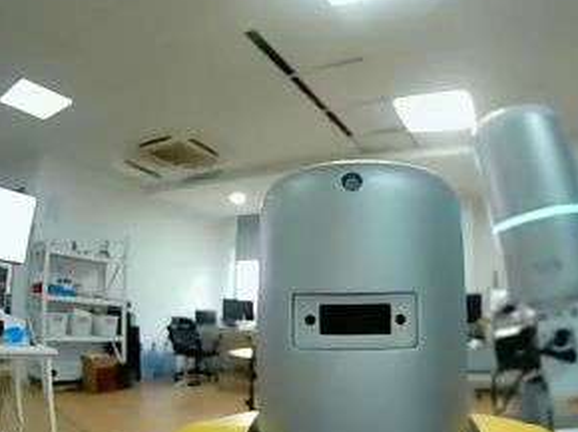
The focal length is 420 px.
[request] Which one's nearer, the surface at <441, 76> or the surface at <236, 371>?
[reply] surface at <441, 76>
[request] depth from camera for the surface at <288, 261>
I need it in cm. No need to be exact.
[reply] 9
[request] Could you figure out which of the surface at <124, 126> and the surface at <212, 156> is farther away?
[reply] surface at <212, 156>
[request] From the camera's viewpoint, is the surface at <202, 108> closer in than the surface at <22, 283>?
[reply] yes
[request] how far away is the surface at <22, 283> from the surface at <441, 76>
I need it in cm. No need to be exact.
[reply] 466
